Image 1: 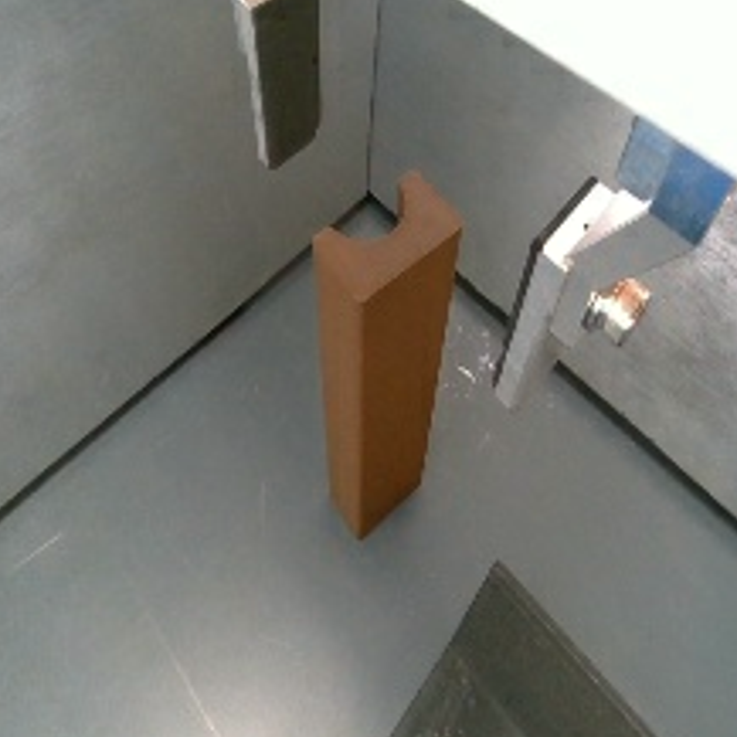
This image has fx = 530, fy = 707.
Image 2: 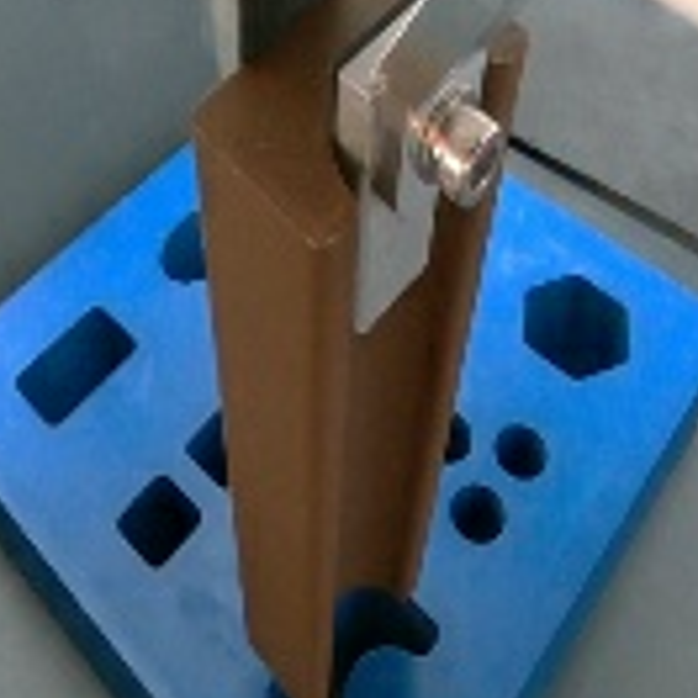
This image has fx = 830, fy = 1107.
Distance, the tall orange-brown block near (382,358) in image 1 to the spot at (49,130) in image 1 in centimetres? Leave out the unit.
22.8
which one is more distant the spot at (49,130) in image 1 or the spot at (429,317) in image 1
spot at (49,130) in image 1
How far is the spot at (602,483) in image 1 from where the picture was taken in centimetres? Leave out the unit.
31.3
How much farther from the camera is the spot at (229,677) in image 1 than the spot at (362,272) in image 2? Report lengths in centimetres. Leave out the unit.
13.2
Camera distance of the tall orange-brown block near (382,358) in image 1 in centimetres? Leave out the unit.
20.0
